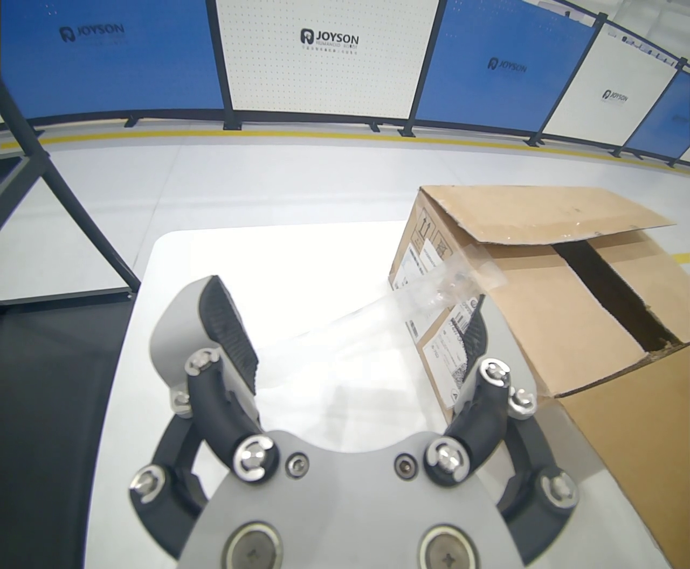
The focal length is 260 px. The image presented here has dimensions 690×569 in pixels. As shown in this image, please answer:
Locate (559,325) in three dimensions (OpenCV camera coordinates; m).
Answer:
(0.163, 0.032, 0.196)

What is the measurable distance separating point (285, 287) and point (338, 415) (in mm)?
191

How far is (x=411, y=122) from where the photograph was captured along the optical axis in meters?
2.313

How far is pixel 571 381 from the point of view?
0.167 meters

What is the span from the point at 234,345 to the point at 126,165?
2.122 m

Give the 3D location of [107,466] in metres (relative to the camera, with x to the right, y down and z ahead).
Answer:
(-0.236, 0.175, 0.228)

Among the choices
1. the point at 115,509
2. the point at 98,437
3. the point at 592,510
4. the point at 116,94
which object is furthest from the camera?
the point at 116,94

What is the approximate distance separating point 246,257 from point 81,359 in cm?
44.8

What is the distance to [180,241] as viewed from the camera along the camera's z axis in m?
0.408

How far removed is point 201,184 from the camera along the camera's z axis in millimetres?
1518

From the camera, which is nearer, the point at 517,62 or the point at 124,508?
the point at 124,508

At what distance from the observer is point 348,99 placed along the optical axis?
6.768 feet

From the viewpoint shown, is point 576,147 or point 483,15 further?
point 576,147

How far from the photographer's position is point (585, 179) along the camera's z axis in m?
2.319

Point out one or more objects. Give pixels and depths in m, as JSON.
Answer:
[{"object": "box", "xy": [567, 301], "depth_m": 0.211}]

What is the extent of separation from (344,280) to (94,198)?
5.694ft

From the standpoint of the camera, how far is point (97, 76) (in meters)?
1.514

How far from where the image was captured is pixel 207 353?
0.077 metres
